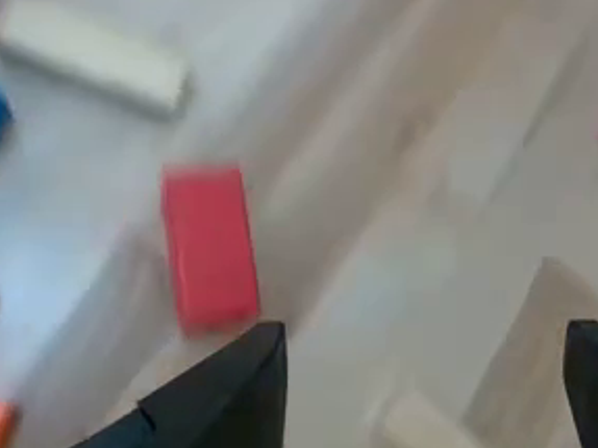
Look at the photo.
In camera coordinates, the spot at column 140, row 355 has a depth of 11.2 inches.
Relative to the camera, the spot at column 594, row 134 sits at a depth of 14.7 inches.
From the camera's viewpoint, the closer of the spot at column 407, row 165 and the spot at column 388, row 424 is the spot at column 388, row 424.
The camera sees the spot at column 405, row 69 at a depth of 13.8 inches.
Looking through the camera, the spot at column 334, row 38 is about 13.5 inches away.
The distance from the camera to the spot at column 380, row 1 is 14.0 inches.
